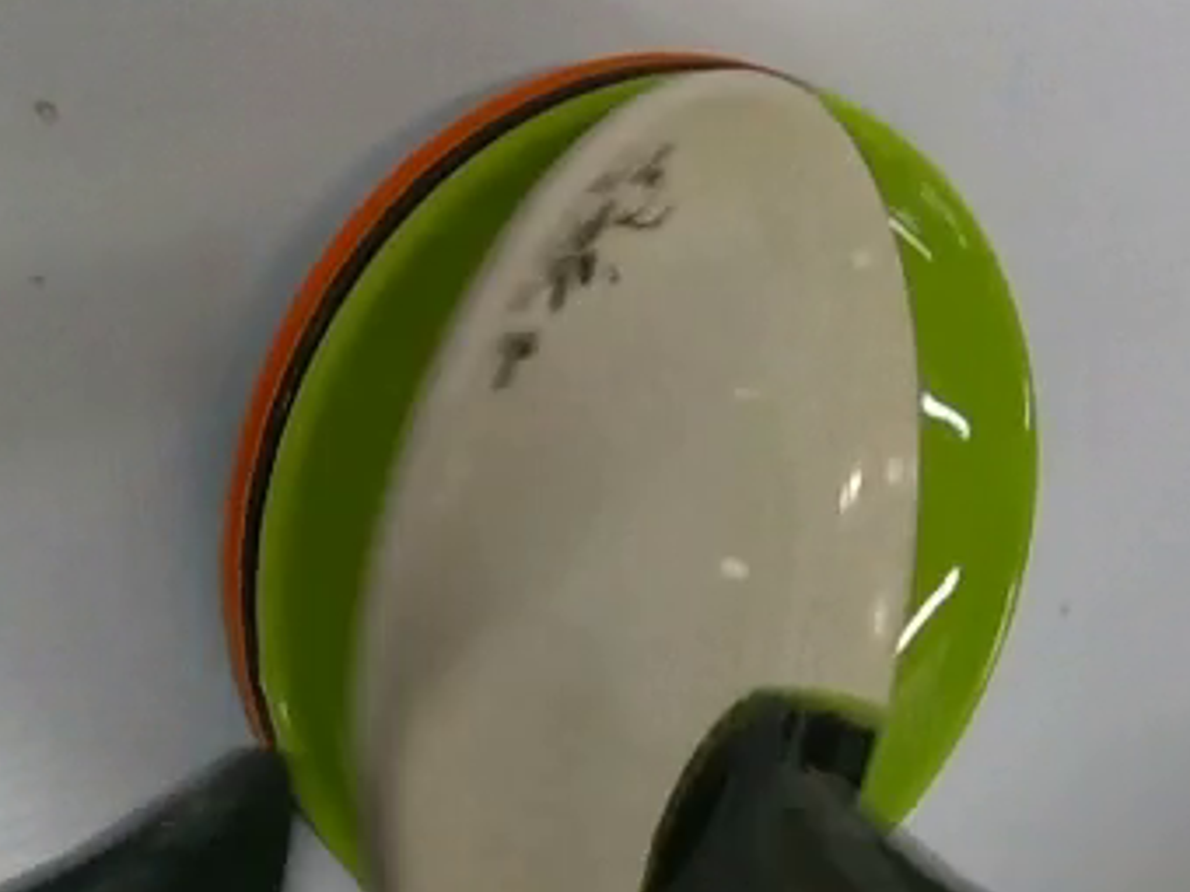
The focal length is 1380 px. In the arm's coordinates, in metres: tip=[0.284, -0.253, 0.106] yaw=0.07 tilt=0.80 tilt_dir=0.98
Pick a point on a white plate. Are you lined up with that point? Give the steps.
White plate: pixel (740, 400)
Where the gripper would land if it went straight down: (395, 706)
Error right in the image ≈ 0.053 m
Error up in the image ≈ 0.035 m
Image right, in the arm's axes = (cos(yaw), sin(yaw)) = (cos(0.07), sin(0.07)) = (0.998, 0.070)
Image up, in the arm's axes = (-sin(yaw), cos(yaw)) = (-0.070, 0.998)
Move = error right × image right + error up × image up = 0.053 × (0.998, 0.070) + 0.035 × (-0.070, 0.998) = (0.050, 0.039) m
Goal = tip + move = (0.284, -0.253) + (0.050, 0.039) = (0.334, -0.214) m
Length of the move = √(0.050² + 0.039²) = 0.063 m
Lined up (within 0.02 m)? 0.063 ≥ 0.02, so no
